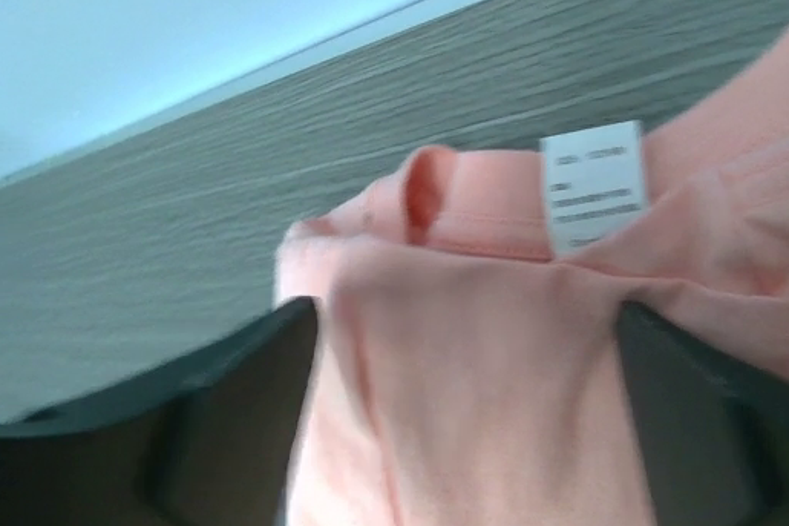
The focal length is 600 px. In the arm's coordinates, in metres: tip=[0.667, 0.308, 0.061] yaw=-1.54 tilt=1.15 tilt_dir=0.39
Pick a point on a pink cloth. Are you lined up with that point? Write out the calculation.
Pink cloth: pixel (451, 341)
Where the gripper would land if lowered straight down: (492, 318)
Gap right in the picture ≈ -0.012 m
Gap up in the picture ≈ -0.006 m
Picture right, in the arm's axes = (cos(yaw), sin(yaw)) = (cos(-1.54), sin(-1.54)) = (0.031, -1.000)
Picture up, in the arm's axes = (-sin(yaw), cos(yaw)) = (1.000, 0.031)
Move = gap right · picture right + gap up · picture up = -0.012 · (0.031, -1.000) + (-0.006) · (1.000, 0.031) = (-0.006, 0.012) m
New position = tip + move = (0.667, 0.308) + (-0.006, 0.012) = (0.661, 0.320) m
Length of the move = √((-0.006)² + 0.012²) = 0.013 m
Lined up (within 0.02 m)? 0.013 < 0.02, so yes
